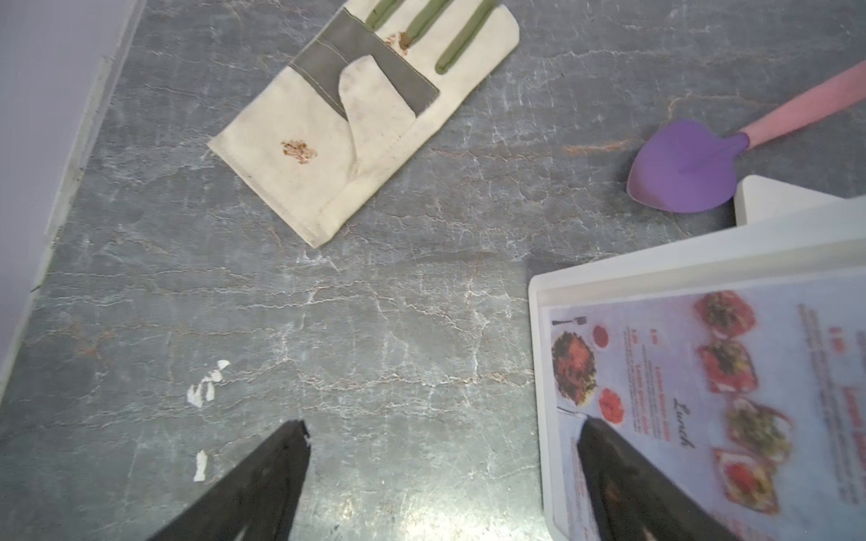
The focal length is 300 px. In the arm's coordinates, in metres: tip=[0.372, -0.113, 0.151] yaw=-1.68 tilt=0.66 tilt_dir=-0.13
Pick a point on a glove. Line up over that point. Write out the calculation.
Glove: pixel (374, 85)
Going straight down, the gripper lands at: (433, 375)
Gap right in the picture ~ -0.050 m
Gap up in the picture ~ 0.223 m
Picture right, in the arm's axes = (cos(yaw), sin(yaw)) = (cos(-1.68), sin(-1.68)) = (-0.109, -0.994)
Picture up, in the arm's axes = (-sin(yaw), cos(yaw)) = (0.994, -0.109)
Move = gap right * picture right + gap up * picture up = -0.050 * (-0.109, -0.994) + 0.223 * (0.994, -0.109) = (0.227, 0.025) m
Target = tip + move = (0.372, -0.113) + (0.227, 0.025) = (0.599, -0.088) m
Length of the move = sqrt(0.227**2 + 0.025**2) = 0.228 m
Already lined up (within 0.02 m)? 0.228 >= 0.02, so no
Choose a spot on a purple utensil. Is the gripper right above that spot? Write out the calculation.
Purple utensil: pixel (684, 175)
Going straight down, the gripper lands at: (433, 375)
Gap right in the picture ~ 0.200 m
Gap up in the picture ~ 0.144 m
Picture right, in the arm's axes = (cos(yaw), sin(yaw)) = (cos(-1.68), sin(-1.68)) = (-0.109, -0.994)
Picture up, in the arm's axes = (-sin(yaw), cos(yaw)) = (0.994, -0.109)
Move = gap right * picture right + gap up * picture up = 0.200 * (-0.109, -0.994) + 0.144 * (0.994, -0.109) = (0.121, -0.214) m
Target = tip + move = (0.372, -0.113) + (0.121, -0.214) = (0.493, -0.327) m
Length of the move = sqrt(0.121**2 + (-0.214)**2) = 0.246 m
Lined up (within 0.02 m)? 0.246 >= 0.02, so no
